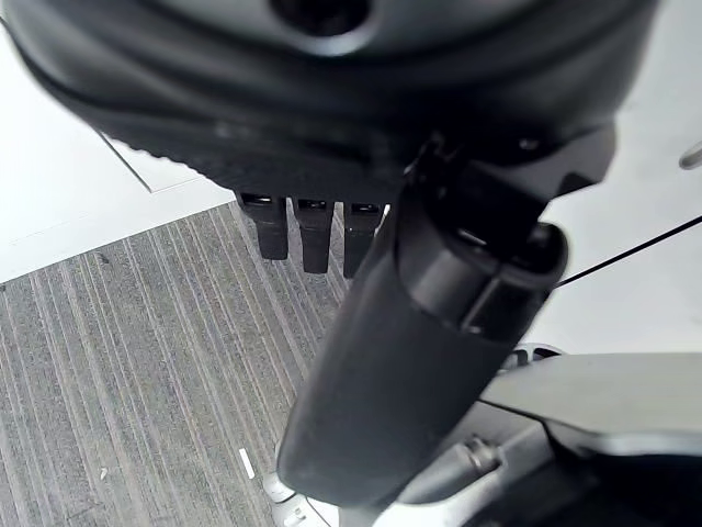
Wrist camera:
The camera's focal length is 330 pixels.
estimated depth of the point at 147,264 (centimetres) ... 64.5
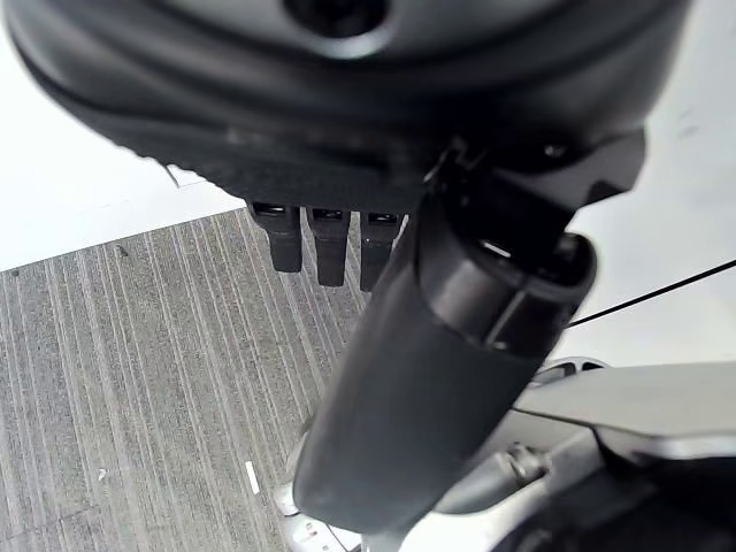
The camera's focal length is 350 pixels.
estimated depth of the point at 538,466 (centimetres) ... 7.1
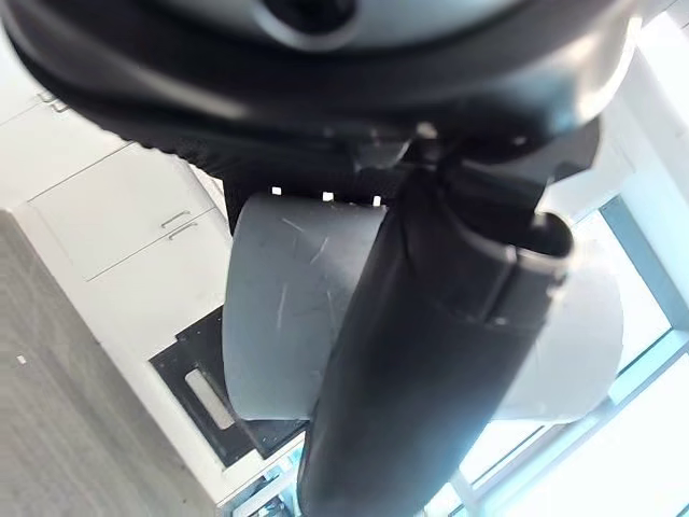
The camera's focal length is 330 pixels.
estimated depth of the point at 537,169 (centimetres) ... 5.3
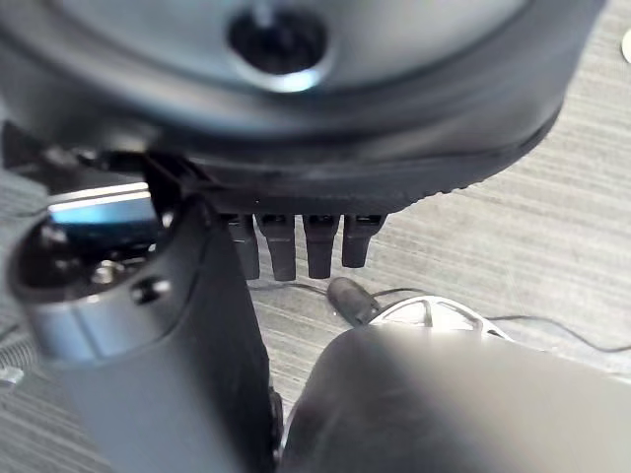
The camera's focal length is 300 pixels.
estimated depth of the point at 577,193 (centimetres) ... 62.1
